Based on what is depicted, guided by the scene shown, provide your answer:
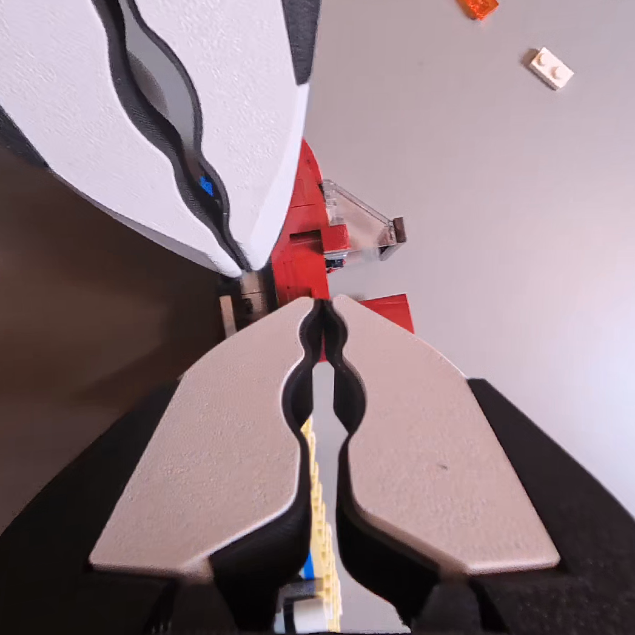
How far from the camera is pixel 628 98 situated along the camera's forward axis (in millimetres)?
204

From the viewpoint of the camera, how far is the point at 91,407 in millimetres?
210

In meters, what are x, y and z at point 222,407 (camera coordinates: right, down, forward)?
(-0.017, 0.017, 0.089)

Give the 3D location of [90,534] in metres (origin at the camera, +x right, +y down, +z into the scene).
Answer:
(-0.031, 0.030, 0.067)

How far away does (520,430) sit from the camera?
3.26 inches

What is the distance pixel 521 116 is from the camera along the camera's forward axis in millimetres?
205

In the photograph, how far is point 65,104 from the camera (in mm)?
100

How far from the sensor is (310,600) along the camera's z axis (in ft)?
0.471

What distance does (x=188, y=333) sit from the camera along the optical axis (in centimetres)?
20.9

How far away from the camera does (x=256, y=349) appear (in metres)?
0.104

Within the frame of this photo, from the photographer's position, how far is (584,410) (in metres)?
0.207

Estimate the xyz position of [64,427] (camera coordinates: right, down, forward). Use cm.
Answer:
(-10.8, 4.8, 21.0)
